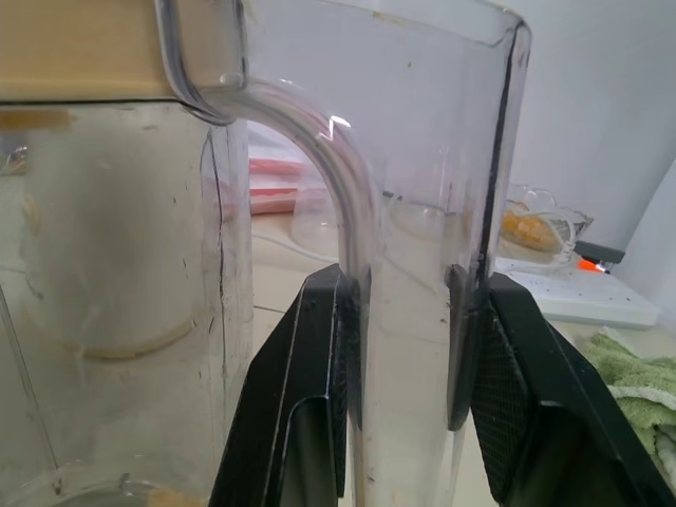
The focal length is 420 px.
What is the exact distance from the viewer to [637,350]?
415 mm

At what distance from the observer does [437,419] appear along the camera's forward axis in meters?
0.079

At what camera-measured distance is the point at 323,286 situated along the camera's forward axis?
0.078 m

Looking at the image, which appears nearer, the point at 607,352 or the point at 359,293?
the point at 359,293

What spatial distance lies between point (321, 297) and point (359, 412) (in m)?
0.023

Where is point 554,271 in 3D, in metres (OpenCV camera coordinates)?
(0.258, 0.021, 0.487)

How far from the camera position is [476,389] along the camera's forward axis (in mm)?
75

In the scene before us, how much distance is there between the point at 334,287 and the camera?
0.255 feet

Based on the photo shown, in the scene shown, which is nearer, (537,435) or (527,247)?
(537,435)

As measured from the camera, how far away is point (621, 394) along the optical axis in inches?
10.78

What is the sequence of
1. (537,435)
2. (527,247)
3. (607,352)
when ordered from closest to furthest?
(537,435)
(607,352)
(527,247)

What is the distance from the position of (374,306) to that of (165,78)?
0.165 feet

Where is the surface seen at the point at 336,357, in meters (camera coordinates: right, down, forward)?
(0.000, 0.016, 0.066)

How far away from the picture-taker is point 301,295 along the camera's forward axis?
0.077 metres

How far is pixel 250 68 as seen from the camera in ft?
0.214

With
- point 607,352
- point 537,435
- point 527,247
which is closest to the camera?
point 537,435

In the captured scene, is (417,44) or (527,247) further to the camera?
(527,247)

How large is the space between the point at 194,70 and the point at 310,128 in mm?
20

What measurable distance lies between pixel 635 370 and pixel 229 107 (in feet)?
1.113

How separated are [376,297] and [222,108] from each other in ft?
0.135

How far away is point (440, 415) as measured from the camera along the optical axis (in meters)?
0.078

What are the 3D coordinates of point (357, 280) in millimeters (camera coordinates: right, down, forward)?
(4, 5, 74)
